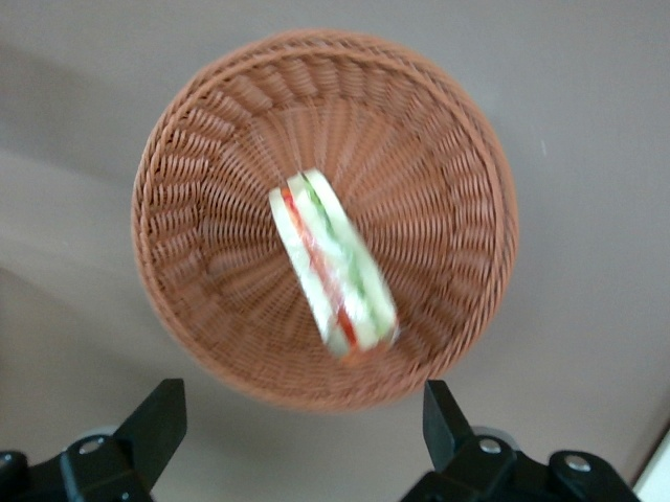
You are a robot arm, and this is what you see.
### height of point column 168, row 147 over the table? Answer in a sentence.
Relative to the table, the height of point column 168, row 147 is 4.8 centimeters.

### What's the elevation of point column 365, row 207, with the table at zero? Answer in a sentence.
Point column 365, row 207 is 1.5 centimeters above the table.

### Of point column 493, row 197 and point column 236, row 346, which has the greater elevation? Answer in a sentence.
The one that's higher is point column 493, row 197.

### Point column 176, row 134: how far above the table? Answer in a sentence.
Relative to the table, the height of point column 176, row 134 is 4.8 centimeters.

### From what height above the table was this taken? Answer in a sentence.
The camera is 35.5 centimeters above the table.

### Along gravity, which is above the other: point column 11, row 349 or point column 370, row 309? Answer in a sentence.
Of point column 11, row 349 and point column 370, row 309, point column 370, row 309 is higher.

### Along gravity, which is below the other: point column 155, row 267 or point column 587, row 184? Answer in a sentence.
The one that's lower is point column 587, row 184.

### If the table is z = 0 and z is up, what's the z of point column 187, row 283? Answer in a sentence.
Point column 187, row 283 is 2.9 centimeters above the table.

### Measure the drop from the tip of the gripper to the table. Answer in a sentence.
The fingertips are 20.9 centimeters off the table.

